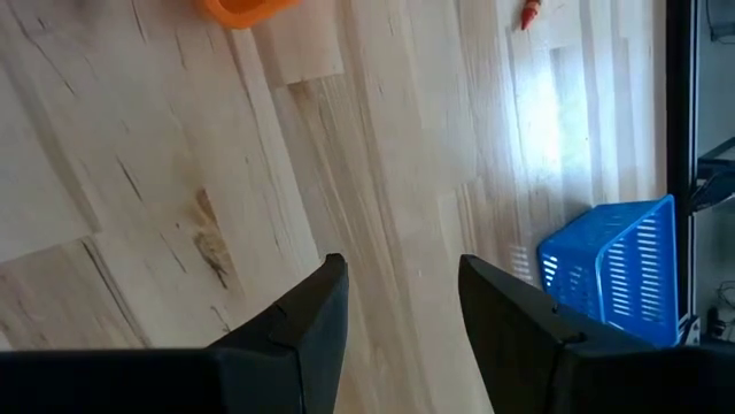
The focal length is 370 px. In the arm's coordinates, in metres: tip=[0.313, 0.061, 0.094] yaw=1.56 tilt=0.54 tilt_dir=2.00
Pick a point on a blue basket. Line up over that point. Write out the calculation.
Blue basket: at (621, 265)
Going straight down, the gripper lands at: (301, 216)
Offset right in the picture ≈ 0.309 m
Offset up in the picture ≈ -0.068 m
Picture right, in the arm's axes = (cos(yaw), sin(yaw)) = (cos(1.56), sin(1.56)) = (0.011, 1.000)
Picture up, in the arm's axes = (-sin(yaw), cos(yaw)) = (-1.000, 0.011)
Move = offset right × picture right + offset up × picture up = 0.309 × (0.011, 1.000) + (-0.068) × (-1.000, 0.011) = (0.071, 0.308) m
Target = tip + move = (0.313, 0.061) + (0.071, 0.308) = (0.384, 0.369) m
Distance to move = √(0.071² + 0.308²) = 0.316 m
Lined up already (within 0.02 m)? 0.316 ≥ 0.02, so no
